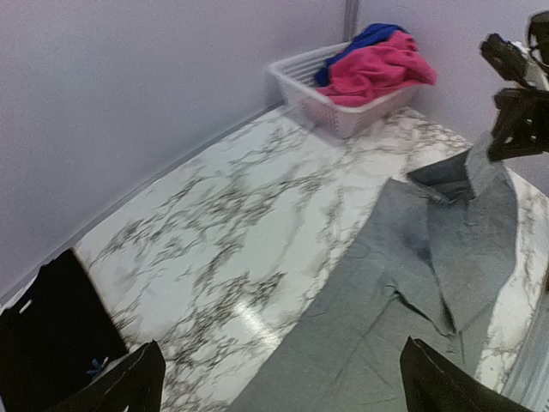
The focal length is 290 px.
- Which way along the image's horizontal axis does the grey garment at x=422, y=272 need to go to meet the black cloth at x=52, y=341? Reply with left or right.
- left
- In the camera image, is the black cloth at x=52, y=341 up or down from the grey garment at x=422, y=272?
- down
